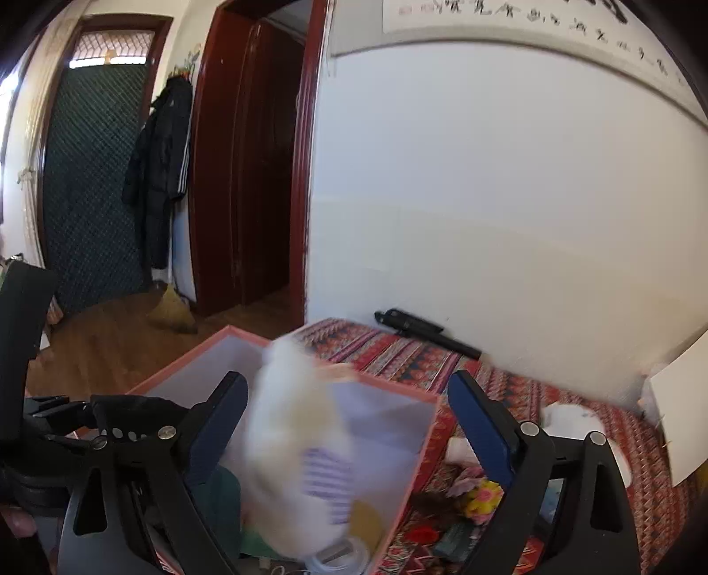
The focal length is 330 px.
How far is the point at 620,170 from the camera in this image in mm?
458

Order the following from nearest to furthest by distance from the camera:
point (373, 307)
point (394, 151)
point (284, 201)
point (394, 151), point (373, 307), point (284, 201)

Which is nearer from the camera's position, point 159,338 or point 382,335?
point 382,335

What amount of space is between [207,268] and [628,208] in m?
1.732

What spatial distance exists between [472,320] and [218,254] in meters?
1.367

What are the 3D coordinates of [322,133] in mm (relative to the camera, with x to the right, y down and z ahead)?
(-107, -472, 796)

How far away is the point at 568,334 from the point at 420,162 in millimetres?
524

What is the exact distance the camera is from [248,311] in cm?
169.0

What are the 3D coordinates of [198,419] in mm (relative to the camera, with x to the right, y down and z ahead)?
(-42, 29, 72)

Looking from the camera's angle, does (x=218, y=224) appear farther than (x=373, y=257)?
Yes

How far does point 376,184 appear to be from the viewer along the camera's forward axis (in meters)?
0.770

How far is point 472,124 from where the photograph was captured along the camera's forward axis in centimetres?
59.7

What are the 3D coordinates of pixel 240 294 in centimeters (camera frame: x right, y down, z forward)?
(-69.7, -7.1, 178.7)

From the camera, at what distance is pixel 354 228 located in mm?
846

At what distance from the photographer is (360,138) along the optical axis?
2.455ft

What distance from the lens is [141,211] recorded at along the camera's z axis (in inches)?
62.05

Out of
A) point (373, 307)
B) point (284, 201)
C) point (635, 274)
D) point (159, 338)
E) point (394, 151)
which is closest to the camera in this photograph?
point (635, 274)

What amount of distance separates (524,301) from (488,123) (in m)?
0.403

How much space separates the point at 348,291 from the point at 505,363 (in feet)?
1.533

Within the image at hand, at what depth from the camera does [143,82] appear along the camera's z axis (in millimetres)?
1376

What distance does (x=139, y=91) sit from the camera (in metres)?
1.392

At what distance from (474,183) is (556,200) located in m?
0.184
